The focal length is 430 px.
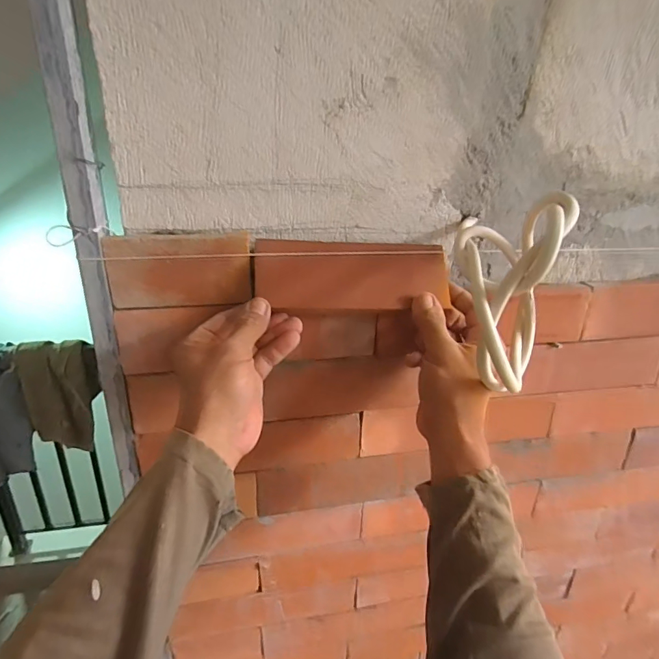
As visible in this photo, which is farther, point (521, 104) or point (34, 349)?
point (34, 349)

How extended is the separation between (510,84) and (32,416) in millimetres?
1644

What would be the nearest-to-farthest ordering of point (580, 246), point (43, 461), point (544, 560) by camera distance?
point (580, 246), point (544, 560), point (43, 461)

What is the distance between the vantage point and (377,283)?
0.38 metres

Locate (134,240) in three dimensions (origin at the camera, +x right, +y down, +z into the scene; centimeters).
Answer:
(-15.7, -7.2, 34.5)

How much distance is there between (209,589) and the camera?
0.51 metres

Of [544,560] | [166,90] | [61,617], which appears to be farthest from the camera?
[544,560]

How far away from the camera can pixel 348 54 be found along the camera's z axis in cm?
34.0

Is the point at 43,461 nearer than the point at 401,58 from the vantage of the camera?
No

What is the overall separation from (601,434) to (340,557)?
14.02 inches

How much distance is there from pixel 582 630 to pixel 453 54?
2.869 feet

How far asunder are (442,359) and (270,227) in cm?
18.8

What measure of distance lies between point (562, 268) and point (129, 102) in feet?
1.42

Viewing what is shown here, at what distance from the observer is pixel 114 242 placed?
34.4cm

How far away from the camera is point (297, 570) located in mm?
527

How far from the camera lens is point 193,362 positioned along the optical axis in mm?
307

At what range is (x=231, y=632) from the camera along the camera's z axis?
0.55 m

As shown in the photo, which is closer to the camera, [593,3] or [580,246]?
[593,3]

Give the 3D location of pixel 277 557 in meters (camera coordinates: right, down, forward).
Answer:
(-0.062, 0.273, 0.514)

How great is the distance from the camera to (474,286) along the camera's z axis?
29.4 centimetres

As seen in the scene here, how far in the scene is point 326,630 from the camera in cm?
57.7

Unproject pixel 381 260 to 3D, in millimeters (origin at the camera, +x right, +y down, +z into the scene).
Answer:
(46, -61, 380)

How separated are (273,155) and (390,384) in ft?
0.81
